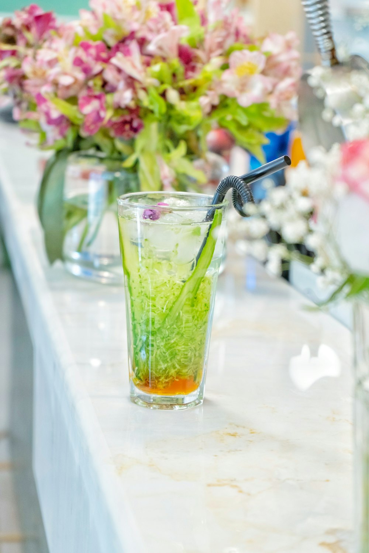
Looking at the clear glass tumbler located at (169, 293), how wide is it? [inches]
2.6 inches

What's the depth of the glass vase located at (94, 216) in this frame? [inches]
43.8 inches

Please, the length of the clear glass tumbler located at (169, 293)? [inches]
6.2 inches

